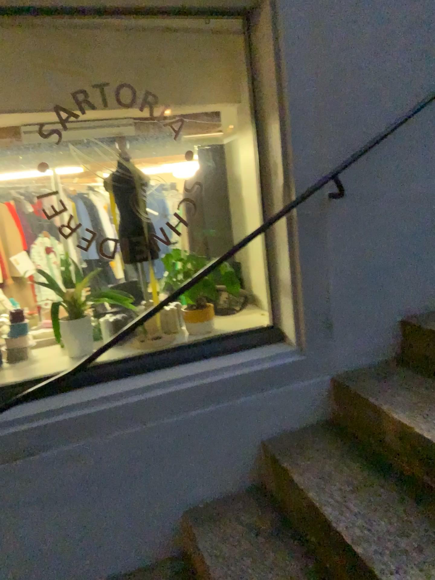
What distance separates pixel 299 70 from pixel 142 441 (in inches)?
54.5

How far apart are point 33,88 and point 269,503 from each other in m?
1.74

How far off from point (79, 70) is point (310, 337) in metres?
1.33

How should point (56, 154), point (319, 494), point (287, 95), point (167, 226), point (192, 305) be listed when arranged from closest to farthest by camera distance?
point (319, 494) < point (287, 95) < point (167, 226) < point (192, 305) < point (56, 154)

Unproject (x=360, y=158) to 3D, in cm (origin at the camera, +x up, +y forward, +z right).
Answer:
(46, 177, 53)

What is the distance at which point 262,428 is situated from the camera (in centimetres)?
180

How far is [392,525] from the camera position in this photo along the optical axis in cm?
129

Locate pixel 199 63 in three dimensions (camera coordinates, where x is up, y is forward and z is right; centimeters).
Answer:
(89, 195, -7)

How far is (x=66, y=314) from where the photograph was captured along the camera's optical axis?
6.10 feet

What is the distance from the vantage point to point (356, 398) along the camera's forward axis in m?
1.76

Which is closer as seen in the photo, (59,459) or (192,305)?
(59,459)

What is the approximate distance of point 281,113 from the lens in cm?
170

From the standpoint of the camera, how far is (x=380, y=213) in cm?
184

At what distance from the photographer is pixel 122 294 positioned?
197 centimetres

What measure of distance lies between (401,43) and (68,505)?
199 cm

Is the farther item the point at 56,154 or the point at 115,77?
the point at 56,154

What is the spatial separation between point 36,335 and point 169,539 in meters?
0.96

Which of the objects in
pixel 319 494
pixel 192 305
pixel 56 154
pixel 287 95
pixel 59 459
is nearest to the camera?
pixel 319 494

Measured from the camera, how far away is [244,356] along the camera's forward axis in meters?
1.83

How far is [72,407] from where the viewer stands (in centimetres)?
159

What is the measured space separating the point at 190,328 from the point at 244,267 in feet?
1.53

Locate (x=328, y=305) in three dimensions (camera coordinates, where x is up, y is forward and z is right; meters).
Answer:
(-0.08, 1.83, 0.43)

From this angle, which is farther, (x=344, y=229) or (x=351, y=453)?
(x=344, y=229)
